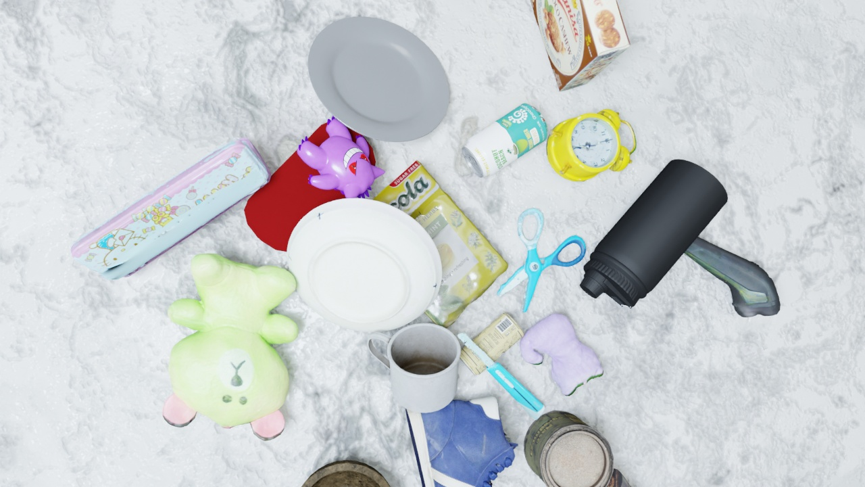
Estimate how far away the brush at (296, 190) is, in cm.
75.2
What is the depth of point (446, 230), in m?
0.741
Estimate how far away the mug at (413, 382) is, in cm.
73.1
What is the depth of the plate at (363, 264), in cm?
70.8
